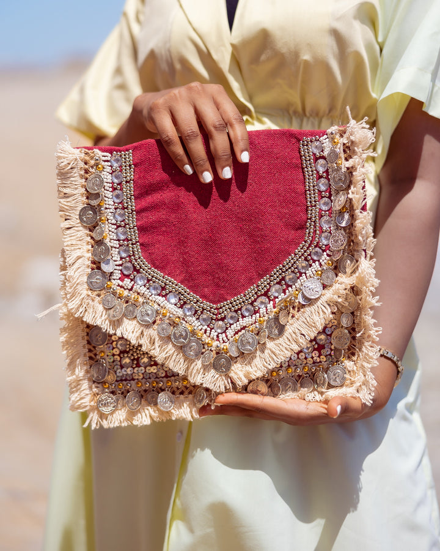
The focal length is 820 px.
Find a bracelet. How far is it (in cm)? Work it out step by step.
Position in the image: (395, 361)
Opposite edges: (385, 348), (401, 378)
Span in the image = √((401 - 385)² + (378 - 348)²) = 34 px
Actual span ≈ 3.2 cm
Distance = focal length × actual span / span in the image = 820 × 3.2 / 34 = 77.2 cm
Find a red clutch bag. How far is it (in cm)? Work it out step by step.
Position in the image: (216, 275)
Opposite edges: (62, 311), (373, 240)
Span in the image = √((373 - 62)² + (311 - 240)²) = 319 px
Actual span ≈ 29.6 cm
Distance = focal length × actual span / span in the image = 820 × 29.6 / 319 = 76.1 cm
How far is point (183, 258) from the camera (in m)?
0.765
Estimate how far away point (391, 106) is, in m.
0.797
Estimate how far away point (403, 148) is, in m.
0.805
